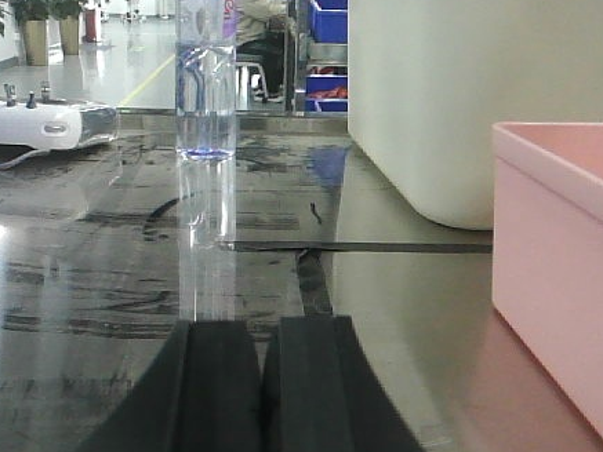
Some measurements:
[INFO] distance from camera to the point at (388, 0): 53 cm
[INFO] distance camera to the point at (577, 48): 44 cm
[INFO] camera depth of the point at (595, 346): 28 cm
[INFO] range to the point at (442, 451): 27 cm
